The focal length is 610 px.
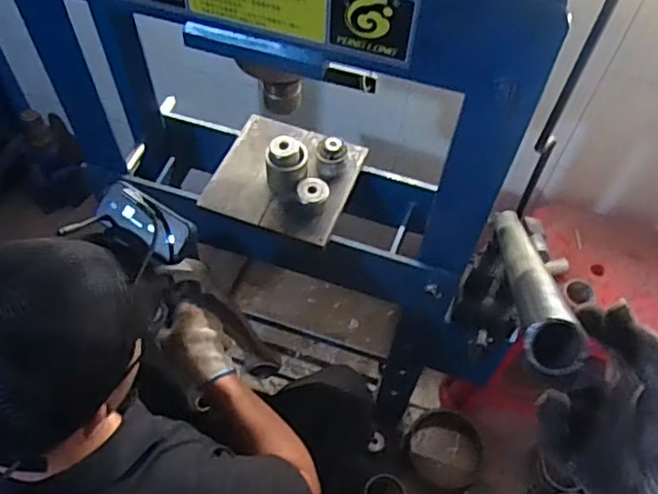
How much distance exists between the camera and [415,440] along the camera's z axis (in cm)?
131.2

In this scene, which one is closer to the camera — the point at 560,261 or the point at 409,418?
the point at 560,261

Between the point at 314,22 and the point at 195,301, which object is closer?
the point at 314,22

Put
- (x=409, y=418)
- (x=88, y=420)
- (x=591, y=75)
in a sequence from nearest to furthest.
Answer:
(x=88, y=420) < (x=591, y=75) < (x=409, y=418)

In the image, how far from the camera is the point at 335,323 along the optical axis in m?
1.496

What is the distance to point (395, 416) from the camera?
1.297 metres

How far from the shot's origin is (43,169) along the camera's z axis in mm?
1666

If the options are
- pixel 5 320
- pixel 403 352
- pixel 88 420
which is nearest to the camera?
pixel 5 320

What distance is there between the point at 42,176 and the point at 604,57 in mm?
1406

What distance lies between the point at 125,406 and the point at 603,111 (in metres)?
0.903

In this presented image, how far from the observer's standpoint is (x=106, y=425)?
0.654 meters

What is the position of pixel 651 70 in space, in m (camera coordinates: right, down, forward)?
(0.528, -0.290, 1.002)

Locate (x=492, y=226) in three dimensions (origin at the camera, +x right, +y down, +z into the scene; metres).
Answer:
(0.228, -0.029, 0.853)

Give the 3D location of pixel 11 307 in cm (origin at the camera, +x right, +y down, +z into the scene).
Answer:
(-24.6, 4.7, 47.4)

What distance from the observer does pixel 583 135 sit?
43.32 inches

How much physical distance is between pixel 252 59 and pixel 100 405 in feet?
1.251

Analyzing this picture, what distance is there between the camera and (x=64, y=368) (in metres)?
0.510

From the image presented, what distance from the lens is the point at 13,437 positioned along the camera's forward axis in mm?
517

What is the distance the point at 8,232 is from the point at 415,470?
1.183 m

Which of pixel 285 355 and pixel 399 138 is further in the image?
pixel 285 355

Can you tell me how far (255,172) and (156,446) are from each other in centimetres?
40.0

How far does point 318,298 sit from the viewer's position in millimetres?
1510

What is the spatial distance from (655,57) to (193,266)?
0.804m
